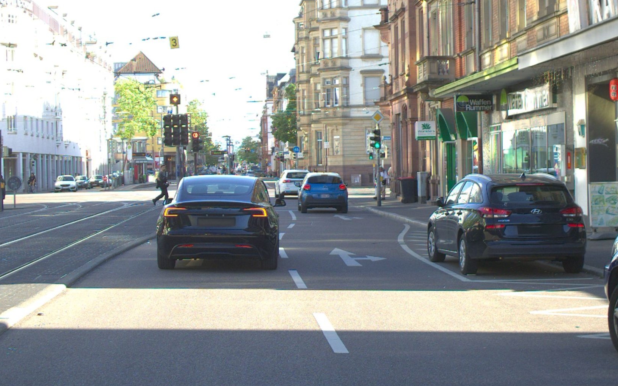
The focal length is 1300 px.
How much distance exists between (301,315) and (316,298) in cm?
191

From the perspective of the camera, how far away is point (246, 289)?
16.7m

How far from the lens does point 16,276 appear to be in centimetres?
1860

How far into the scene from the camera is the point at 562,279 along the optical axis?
18623mm

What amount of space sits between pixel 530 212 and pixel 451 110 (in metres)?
28.1

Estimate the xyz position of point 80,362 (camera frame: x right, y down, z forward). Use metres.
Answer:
(-1.85, 1.37, 10.50)

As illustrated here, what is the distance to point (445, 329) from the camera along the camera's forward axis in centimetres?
1277

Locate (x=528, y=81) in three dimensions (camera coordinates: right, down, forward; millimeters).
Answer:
(5695, -2866, 33578)

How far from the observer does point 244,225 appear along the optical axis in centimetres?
1848

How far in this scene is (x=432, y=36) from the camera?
54.3m

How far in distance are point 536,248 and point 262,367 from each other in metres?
8.75

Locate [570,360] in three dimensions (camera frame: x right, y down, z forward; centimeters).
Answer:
(217, 138, 1077)

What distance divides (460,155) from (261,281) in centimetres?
3047

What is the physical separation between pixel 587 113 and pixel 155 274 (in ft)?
44.0

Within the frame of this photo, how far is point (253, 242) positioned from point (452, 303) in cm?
414

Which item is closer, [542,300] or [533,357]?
[533,357]

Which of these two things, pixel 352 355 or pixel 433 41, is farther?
pixel 433 41

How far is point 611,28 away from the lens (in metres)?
22.5

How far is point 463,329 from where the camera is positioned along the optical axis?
42.2ft

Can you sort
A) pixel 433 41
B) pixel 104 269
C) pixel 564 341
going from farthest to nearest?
pixel 433 41, pixel 104 269, pixel 564 341

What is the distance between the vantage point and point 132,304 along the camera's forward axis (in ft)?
49.0

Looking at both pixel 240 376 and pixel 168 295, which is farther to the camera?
pixel 168 295

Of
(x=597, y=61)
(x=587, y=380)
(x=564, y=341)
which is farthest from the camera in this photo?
(x=597, y=61)
